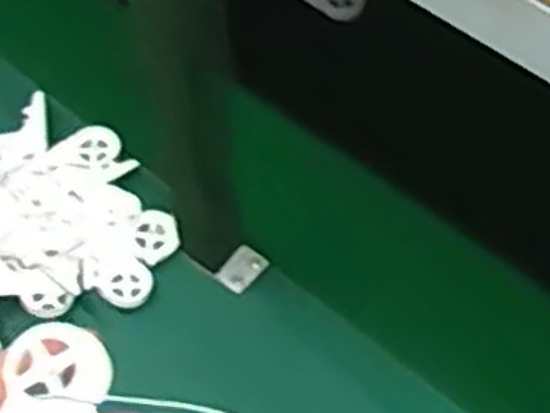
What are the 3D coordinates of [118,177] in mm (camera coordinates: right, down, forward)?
(-144, -26, 886)

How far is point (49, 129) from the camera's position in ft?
2.961

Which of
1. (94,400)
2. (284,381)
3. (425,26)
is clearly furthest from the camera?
(425,26)

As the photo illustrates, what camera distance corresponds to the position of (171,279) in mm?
838

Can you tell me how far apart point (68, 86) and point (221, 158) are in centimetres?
30.9

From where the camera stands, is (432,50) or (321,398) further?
(432,50)

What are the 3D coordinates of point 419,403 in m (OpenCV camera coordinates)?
(0.124, 0.169, 0.827)

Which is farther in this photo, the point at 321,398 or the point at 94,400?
the point at 321,398

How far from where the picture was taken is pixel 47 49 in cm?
107.6

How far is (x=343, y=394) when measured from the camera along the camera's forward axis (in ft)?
2.701

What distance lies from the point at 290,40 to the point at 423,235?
287 mm

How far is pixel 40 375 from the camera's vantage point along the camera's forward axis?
42.6 cm

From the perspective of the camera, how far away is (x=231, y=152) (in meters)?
0.843

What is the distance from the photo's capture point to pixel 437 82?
99.8cm

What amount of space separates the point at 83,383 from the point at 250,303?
1.313ft

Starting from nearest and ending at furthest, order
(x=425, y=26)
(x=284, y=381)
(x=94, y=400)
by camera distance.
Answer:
1. (x=94, y=400)
2. (x=284, y=381)
3. (x=425, y=26)

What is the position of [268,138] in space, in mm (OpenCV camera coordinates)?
(-6, -59, 846)

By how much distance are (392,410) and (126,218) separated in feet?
0.940

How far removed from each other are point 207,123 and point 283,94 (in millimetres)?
236

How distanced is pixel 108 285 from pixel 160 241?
0.061m

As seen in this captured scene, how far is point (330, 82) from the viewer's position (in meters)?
1.037

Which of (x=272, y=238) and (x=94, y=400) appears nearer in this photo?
(x=94, y=400)

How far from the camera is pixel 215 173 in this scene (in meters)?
0.846
